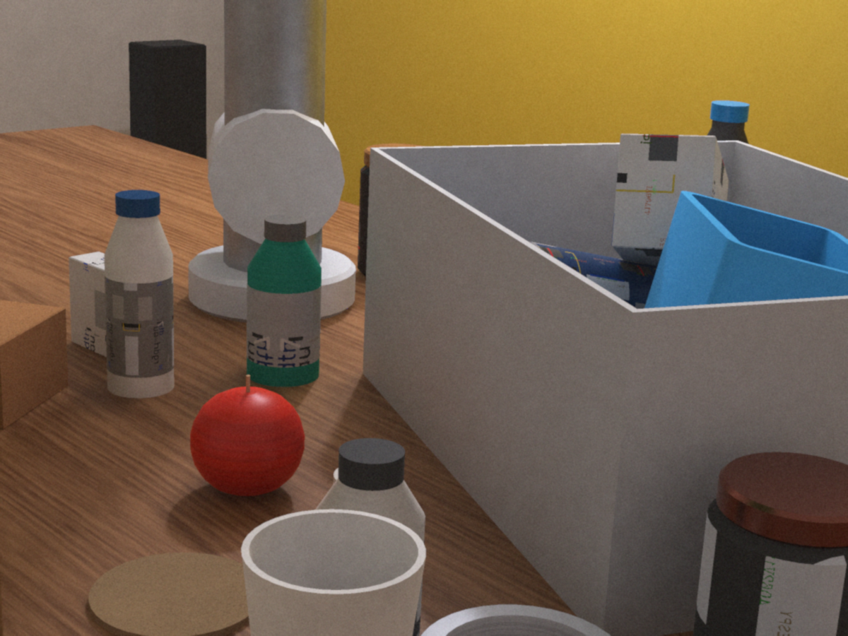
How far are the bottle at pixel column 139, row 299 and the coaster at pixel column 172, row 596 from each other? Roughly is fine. around 300 millimeters
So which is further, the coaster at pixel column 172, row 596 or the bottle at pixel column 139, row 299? the bottle
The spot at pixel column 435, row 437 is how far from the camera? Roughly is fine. around 895 millimeters
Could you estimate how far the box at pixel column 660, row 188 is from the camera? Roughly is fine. around 897 millimeters
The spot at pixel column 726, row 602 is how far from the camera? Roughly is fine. around 615 millimeters
